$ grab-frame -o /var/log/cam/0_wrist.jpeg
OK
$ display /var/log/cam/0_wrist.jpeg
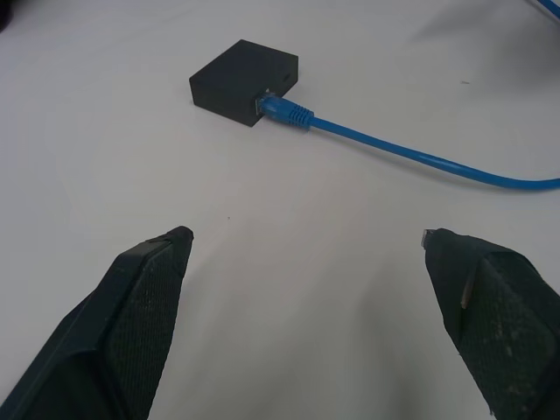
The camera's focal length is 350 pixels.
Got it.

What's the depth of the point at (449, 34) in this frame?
263 mm
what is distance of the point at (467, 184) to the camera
169 mm
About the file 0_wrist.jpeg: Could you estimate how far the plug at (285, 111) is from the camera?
194 mm
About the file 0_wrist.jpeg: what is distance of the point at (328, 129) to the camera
190 mm
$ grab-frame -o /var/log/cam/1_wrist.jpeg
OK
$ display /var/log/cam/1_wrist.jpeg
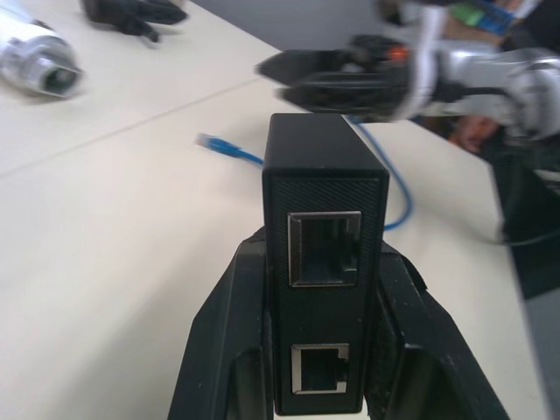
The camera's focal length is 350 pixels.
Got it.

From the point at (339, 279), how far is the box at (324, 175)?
20 mm
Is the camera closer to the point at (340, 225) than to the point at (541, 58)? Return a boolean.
true
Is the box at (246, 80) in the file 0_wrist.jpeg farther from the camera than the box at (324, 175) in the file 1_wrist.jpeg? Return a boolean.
true
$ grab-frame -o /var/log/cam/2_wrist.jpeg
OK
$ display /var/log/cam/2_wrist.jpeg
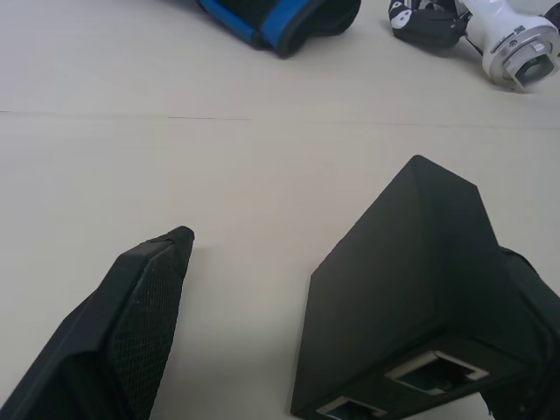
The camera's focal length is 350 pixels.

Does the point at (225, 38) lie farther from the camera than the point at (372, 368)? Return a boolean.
true
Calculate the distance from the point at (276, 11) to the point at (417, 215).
226 mm
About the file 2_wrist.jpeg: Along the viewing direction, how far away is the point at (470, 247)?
61 mm
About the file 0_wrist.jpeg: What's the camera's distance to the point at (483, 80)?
227 mm
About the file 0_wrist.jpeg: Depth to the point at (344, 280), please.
141 mm
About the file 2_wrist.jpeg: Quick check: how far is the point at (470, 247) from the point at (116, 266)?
68 mm
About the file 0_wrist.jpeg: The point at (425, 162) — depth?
169 mm
